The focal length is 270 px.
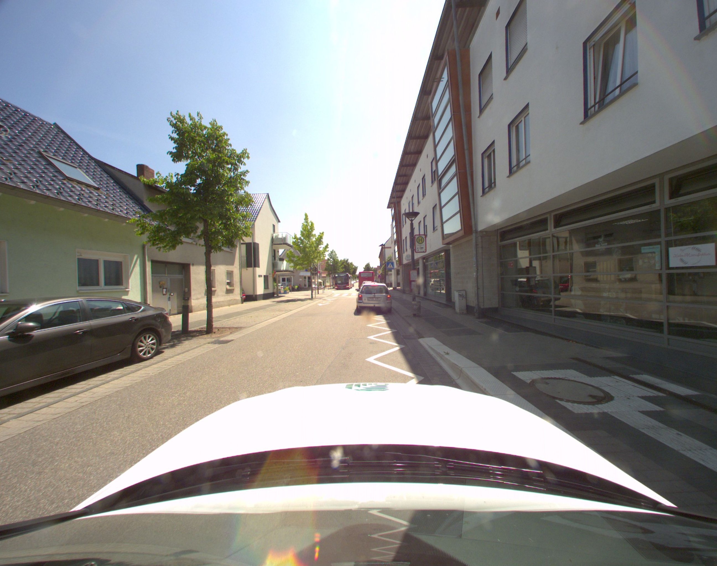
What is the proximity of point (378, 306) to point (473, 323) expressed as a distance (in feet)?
15.0

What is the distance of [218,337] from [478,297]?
8654 mm

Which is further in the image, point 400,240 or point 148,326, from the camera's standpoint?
point 400,240

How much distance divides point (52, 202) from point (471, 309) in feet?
46.0

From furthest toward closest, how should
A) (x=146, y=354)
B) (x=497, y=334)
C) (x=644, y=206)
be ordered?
(x=497, y=334), (x=146, y=354), (x=644, y=206)

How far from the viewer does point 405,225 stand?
27.3 meters

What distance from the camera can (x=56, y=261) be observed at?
27.5 feet

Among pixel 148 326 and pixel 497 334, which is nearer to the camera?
pixel 148 326

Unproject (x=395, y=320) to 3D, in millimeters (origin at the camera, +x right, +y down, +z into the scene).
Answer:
(1235, 1494, 10294)

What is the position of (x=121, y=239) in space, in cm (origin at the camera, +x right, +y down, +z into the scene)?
(-965, -165, 1069)

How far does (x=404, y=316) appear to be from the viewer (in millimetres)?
11315

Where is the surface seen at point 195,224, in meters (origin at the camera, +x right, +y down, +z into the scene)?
(-5.01, -1.68, 7.99)

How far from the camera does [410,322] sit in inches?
382

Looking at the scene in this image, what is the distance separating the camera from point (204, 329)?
31.8ft

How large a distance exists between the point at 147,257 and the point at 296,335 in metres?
9.36

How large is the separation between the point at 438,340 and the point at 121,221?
1178 cm

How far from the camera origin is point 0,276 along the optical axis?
283 inches

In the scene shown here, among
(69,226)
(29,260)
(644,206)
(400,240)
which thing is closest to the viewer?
(644,206)

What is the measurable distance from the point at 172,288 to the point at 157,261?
1.77 m

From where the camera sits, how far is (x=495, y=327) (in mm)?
7905

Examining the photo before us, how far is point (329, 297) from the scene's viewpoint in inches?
1045

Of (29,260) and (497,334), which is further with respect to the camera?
(29,260)

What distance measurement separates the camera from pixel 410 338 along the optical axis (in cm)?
711
